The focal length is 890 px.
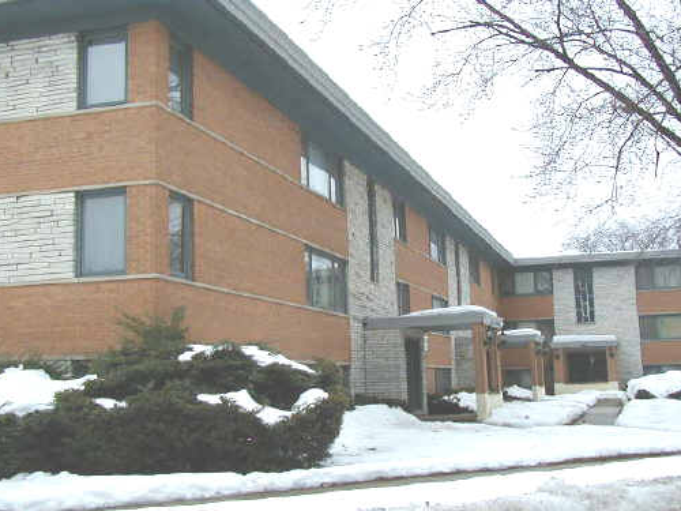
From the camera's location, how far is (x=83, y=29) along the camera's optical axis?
15.0m

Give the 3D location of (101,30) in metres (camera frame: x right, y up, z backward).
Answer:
(-4.04, 3.80, -15.08)

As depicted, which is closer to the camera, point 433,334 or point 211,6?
point 211,6

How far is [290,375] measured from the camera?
12.5 metres

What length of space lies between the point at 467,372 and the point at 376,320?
12.4 metres

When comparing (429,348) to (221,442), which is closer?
(221,442)

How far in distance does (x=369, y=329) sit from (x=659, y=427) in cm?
798

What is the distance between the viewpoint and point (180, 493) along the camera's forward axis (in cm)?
938

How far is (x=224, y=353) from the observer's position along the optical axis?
486 inches

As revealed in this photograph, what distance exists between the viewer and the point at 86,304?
14.2m

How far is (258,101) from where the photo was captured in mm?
18660

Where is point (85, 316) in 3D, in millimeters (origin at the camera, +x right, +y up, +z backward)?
(-4045, -971, -14122)

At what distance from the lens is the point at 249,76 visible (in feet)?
59.1

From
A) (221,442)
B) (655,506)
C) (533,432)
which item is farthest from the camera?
(533,432)

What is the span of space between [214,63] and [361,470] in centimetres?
900

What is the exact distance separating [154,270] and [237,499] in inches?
219

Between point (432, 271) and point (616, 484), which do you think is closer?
point (616, 484)

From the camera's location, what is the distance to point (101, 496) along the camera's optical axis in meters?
9.10

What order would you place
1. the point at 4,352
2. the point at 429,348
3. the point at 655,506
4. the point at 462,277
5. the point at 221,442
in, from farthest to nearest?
1. the point at 462,277
2. the point at 429,348
3. the point at 4,352
4. the point at 221,442
5. the point at 655,506

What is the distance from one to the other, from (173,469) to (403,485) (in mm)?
2795

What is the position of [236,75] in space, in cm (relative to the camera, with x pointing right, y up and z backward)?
(-206, 356, -1762)

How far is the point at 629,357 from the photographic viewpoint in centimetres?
4531

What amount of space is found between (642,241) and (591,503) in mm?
15137
